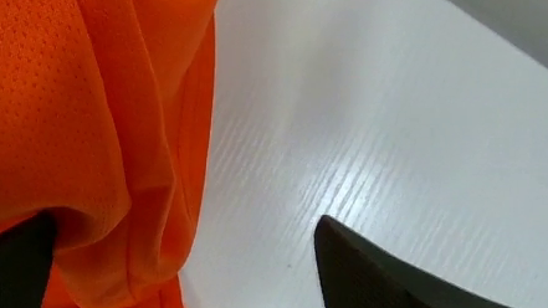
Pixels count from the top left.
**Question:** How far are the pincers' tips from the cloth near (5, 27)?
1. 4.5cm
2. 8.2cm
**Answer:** 2. 8.2cm

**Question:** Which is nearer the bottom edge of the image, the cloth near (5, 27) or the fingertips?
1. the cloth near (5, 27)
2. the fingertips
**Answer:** 2. the fingertips

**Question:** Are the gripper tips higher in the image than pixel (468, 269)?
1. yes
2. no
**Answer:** 1. yes

